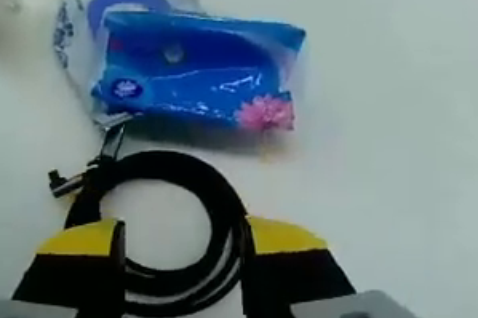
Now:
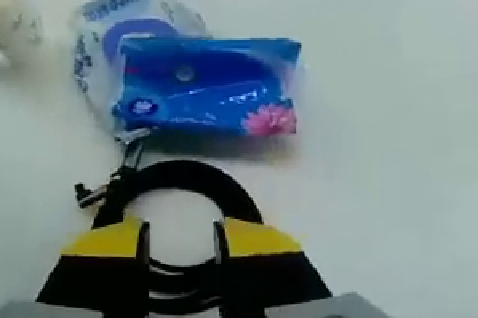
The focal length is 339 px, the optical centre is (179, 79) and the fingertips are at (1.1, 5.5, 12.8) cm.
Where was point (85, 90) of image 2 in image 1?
[65, 64]
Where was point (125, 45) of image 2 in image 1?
[109, 19]
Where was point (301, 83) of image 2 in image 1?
[302, 74]
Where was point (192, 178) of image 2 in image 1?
[176, 170]
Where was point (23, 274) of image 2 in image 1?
out of view
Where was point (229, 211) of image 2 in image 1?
[213, 208]
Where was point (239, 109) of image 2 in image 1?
[232, 98]
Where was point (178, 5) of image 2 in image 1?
out of view
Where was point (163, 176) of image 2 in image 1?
[145, 167]
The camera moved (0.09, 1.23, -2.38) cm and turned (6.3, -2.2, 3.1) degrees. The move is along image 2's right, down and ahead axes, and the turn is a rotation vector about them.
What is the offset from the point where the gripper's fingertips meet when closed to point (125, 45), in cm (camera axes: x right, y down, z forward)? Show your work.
Match in image 1: (109, 19)
Lens distortion: too large to triangulate
Depth ≈ 24.0 cm
Right of the camera = (x - centre x) × depth / focal length = (125 - 179) × 24.0 / 339 = -3.8 cm
Down from the camera = (y - centre y) × depth / focal length = (45 - 79) × 24.0 / 339 = -2.4 cm
From the fingertips = (right, down, depth) - fingertips = (-3.8, -2.4, 24.0) - (1.1, 5.5, 12.8) = (-4.9, -7.9, 11.2) cm
Would the fingertips close on that exact spot? no
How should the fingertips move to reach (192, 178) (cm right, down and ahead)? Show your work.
Match in image 1: (176, 170)
Lens distortion: small
Corrected for the turn = (176, 170) rotated by (-6.3, 2.2, -3.1) degrees = (195, 211)
Disparity in y = 211 - 178 = 33 px
Pixels from centre = 211 - 79 = 132 px
Depth = (focal length × move down - pixels from centre × move ahead) / disparity = (339 × 1.23 - 132 × (-2.38)) / 33 = (416.97 - (-314.16)) / 33 = 731.13 / 33 = 22.2 cm
Right of the camera ≈ 0.9 cm
Down from the camera ≈ 6.7 cm
From the fingertips = (right, down, depth) - fingertips = (0.9, 6.7, 22.2) - (1.1, 5.5, 12.8) = (-0.2, 1.2, 9.4) cm
Would the fingertips close on that exact spot? no
